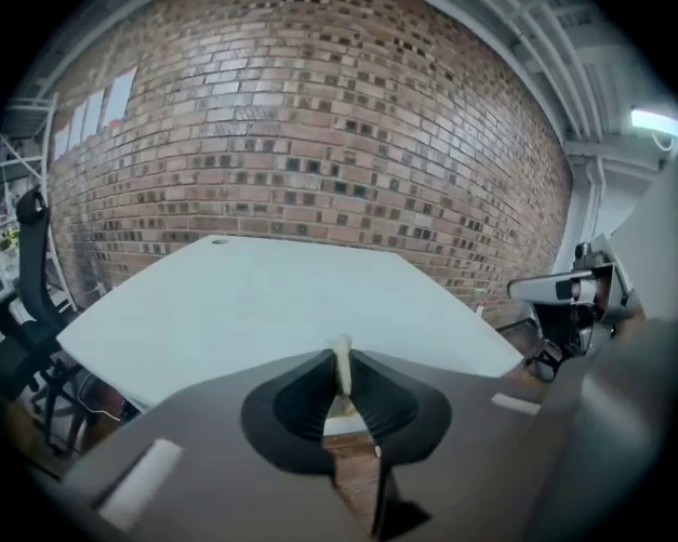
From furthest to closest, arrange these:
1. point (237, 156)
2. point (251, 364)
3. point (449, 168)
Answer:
point (449, 168)
point (237, 156)
point (251, 364)

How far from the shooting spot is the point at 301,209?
0.59 meters

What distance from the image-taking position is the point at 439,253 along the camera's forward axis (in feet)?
2.56

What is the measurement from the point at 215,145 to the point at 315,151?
38.0cm

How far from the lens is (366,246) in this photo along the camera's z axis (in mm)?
696

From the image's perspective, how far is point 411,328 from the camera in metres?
0.25

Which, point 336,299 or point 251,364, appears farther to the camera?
point 336,299

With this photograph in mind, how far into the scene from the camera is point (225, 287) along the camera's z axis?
0.27 metres

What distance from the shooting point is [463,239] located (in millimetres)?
774

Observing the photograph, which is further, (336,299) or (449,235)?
(449,235)

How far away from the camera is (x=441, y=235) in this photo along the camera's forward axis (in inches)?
29.10

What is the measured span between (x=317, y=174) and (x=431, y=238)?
1.985 ft

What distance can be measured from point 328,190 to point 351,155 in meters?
0.17

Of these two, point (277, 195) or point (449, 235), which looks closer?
point (277, 195)

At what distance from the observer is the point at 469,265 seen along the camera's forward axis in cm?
86.2

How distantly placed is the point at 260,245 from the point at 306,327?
40.4cm

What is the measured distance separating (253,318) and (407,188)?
2.339 ft

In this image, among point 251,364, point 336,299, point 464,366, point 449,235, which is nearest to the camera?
point 251,364

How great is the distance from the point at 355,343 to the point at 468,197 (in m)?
0.94

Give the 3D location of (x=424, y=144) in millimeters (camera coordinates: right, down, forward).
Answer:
(367, -543, 547)

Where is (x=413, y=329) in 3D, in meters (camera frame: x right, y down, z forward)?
(0.125, 0.098, 0.251)

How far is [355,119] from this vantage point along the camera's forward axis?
1.560 ft

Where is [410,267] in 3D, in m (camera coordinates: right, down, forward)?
(0.254, -0.011, 0.552)
